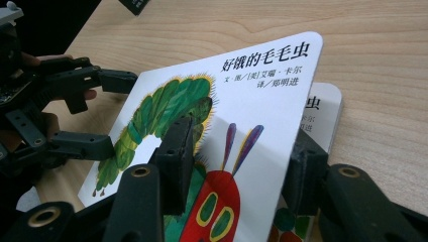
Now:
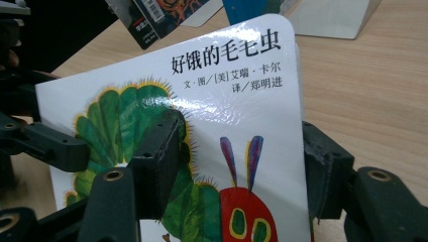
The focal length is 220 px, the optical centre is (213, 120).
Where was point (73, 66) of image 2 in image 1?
[75, 51]
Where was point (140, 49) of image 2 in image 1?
[133, 16]
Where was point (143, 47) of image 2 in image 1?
[136, 13]
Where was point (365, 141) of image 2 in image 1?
[410, 57]
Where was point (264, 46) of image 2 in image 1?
moved
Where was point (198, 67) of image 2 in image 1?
moved
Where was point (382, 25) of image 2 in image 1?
out of view
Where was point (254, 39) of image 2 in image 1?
moved
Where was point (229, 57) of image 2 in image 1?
moved
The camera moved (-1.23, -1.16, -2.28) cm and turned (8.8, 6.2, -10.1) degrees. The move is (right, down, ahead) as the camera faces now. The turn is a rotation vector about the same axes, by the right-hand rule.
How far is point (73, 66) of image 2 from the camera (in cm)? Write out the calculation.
In image 1: (75, 51)
Lens distortion: small
With the camera's turn undone = (75, 51) rotated by (-8.8, -6.2, 10.1) degrees = (59, 57)
Disparity in x = 59 - 73 = -14 px
Pixels from centre = 59 - 213 = -154 px
Depth = (focal length * move right - pixels from centre * move ahead) / disparity = (220 * (-1.23) - (-154) * (-2.28)) / (-14) = (-270.6 - 351.12) / (-14) = -621.72 / (-14) = 44.4 cm
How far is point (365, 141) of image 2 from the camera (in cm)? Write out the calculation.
In image 1: (410, 57)
Lens distortion: small
With the camera's turn undone = (410, 57) rotated by (-8.8, -6.2, 10.1) degrees = (372, 125)
Disparity in y = 125 - 141 = -16 px
Pixels from centre = 125 - 120 = 5 px
Depth = (focal length * move down - pixels from centre * move ahead) / disparity = (220 * (-1.16) - 5 * (-2.28)) / (-16) = (-255.2 - (-11.4)) / (-16) = -243.8 / (-16) = 15.2 cm
